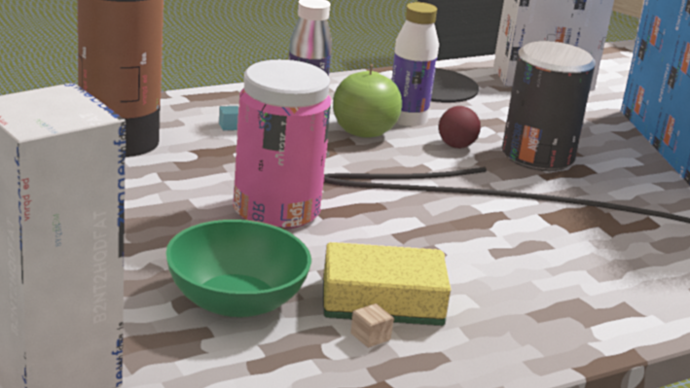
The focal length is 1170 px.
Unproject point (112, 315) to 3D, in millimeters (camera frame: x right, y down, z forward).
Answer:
(-149, 78, 746)

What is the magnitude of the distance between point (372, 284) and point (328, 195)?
0.205 m

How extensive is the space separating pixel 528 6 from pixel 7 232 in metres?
0.763

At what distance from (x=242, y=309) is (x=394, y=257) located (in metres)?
0.133

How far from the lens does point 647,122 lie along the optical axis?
123.9 centimetres

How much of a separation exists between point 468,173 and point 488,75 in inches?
10.99

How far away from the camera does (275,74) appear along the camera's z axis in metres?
0.958

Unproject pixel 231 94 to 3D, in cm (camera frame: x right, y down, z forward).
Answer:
(-12.1, -10.5, 124.0)

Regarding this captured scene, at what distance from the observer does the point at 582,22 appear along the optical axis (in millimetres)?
1315

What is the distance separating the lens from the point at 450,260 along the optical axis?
3.188ft

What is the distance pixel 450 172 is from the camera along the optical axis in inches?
43.72

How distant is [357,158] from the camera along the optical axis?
3.704 ft

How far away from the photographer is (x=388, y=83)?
1.153 metres

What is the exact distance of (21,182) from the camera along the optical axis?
662 mm
